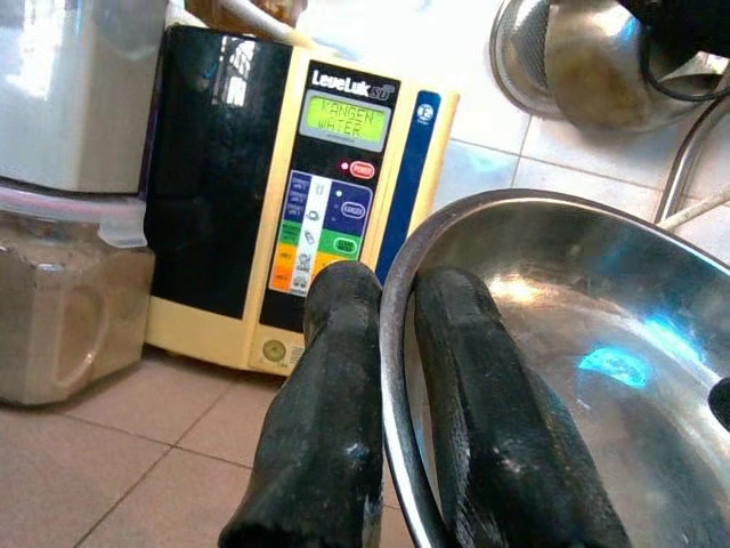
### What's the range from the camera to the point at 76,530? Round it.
23 cm

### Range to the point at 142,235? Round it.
33 cm

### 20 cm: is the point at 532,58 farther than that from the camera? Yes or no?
yes

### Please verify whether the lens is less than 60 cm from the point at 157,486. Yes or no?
yes

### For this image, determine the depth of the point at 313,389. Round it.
6 cm

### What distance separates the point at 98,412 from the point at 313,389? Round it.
33 cm

